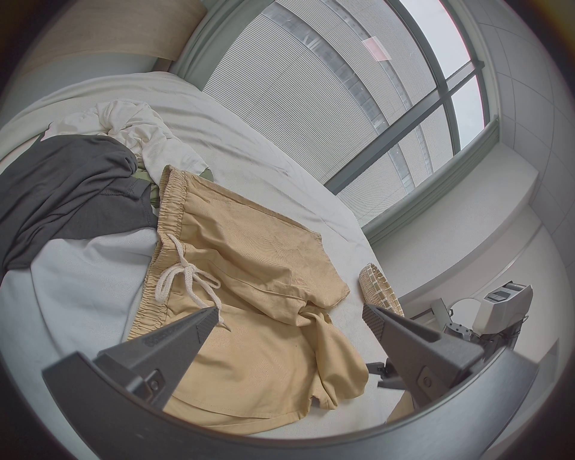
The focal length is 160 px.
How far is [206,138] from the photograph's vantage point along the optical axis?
15.74 inches

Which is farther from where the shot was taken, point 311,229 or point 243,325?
point 311,229

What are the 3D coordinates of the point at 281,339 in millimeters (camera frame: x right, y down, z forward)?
(-9, 176, 219)

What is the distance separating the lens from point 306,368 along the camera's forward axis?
208 mm

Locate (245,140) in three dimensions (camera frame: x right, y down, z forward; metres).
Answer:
(-0.187, -0.405, 0.629)

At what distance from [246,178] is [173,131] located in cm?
24.5

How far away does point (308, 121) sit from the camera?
1.036m

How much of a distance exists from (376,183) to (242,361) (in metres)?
1.682

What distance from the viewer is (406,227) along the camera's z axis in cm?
166.3

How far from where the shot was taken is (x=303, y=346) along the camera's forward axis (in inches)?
9.25

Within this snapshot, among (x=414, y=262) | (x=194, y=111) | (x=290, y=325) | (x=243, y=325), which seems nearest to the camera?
(x=243, y=325)

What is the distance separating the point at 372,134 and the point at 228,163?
136.6cm

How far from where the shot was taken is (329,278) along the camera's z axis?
0.427 metres

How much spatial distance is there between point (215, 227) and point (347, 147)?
55.64 inches

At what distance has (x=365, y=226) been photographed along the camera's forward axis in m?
1.721

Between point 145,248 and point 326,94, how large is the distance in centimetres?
134.3

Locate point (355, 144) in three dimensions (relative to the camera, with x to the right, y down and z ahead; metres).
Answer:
(0.614, -0.765, 1.204)

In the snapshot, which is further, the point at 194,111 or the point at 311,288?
the point at 194,111

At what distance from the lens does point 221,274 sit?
19.5 centimetres

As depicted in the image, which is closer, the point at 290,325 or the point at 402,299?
the point at 290,325

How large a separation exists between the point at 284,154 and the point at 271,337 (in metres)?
1.073

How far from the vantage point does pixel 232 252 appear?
0.638ft

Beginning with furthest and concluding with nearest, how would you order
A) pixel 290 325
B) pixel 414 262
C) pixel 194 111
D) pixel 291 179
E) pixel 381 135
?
pixel 414 262 → pixel 381 135 → pixel 291 179 → pixel 194 111 → pixel 290 325
